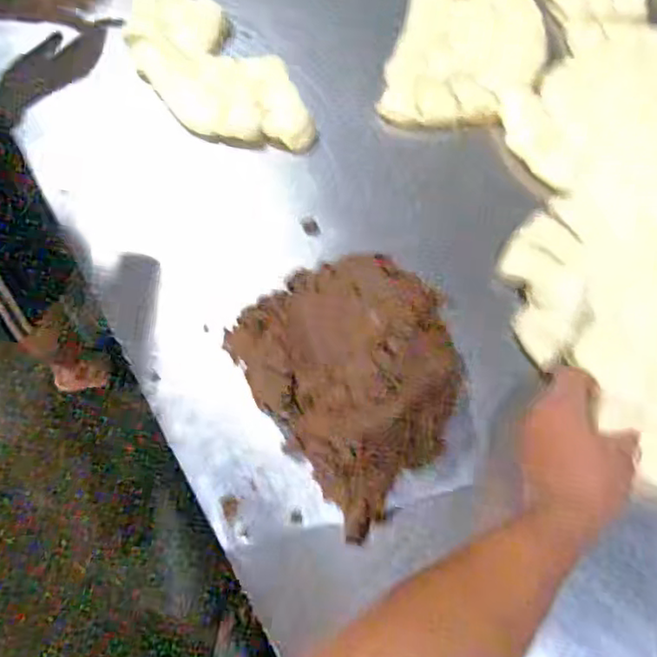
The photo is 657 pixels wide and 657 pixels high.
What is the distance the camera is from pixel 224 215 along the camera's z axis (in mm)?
685

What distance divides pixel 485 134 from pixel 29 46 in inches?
22.87

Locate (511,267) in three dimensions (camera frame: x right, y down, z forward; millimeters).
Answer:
(177, -63, 656)

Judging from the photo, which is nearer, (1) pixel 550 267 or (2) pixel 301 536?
(2) pixel 301 536

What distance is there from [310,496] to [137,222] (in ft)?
1.088

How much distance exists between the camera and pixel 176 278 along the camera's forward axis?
2.132 feet

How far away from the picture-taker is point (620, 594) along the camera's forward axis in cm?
53.9

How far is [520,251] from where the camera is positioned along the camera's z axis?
0.655 metres

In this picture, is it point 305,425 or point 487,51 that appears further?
point 487,51

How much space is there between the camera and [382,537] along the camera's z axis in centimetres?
56.1

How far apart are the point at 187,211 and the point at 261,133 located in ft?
0.404

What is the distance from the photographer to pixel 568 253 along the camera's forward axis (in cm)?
64.7

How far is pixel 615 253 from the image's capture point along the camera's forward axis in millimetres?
654

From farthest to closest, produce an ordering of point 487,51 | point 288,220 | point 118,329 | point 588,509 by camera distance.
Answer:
point 487,51 > point 288,220 > point 118,329 > point 588,509

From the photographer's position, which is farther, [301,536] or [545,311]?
[545,311]

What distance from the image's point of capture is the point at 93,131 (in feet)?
2.324

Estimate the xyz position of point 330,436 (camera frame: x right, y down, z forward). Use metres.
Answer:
(-0.001, 0.087, 0.557)

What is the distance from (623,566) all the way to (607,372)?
0.152m

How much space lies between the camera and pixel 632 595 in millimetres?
540

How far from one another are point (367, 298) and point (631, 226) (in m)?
0.301

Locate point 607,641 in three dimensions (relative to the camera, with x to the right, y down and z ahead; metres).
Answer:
(0.203, 0.227, 0.533)

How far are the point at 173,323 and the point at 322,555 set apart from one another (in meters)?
0.247

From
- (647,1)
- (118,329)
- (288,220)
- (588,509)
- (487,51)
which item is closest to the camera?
(588,509)
